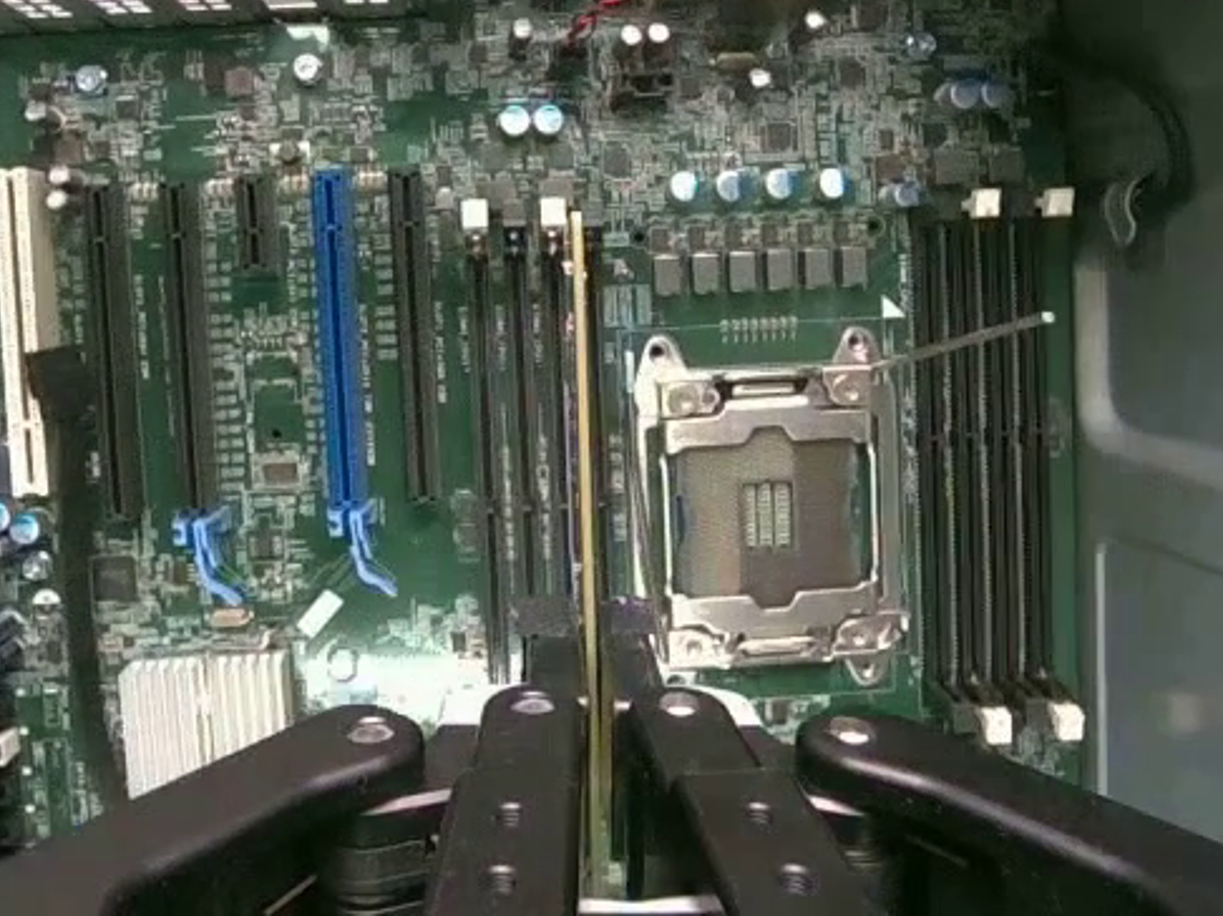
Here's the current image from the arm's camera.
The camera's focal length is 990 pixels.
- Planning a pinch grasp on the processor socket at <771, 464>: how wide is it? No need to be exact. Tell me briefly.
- roughly 7 cm
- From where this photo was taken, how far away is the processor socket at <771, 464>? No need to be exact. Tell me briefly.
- Roughly 28 cm.
